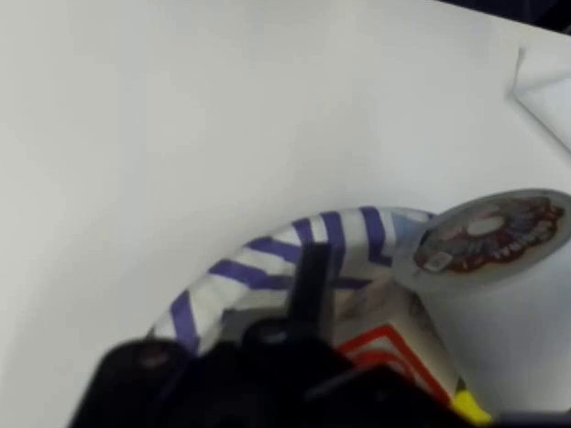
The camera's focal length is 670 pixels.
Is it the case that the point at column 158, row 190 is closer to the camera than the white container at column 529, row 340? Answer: no
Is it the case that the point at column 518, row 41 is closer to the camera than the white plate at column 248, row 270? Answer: no
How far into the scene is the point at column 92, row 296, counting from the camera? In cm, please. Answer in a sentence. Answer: The point at column 92, row 296 lies at roughly 20.8cm from the camera.
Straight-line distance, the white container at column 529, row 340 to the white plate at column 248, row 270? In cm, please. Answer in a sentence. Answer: The distance separating the white container at column 529, row 340 and the white plate at column 248, row 270 is roughly 7.9cm.
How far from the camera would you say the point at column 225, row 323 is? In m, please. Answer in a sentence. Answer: From the lens, the point at column 225, row 323 is about 0.190m away.
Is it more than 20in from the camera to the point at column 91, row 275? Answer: no
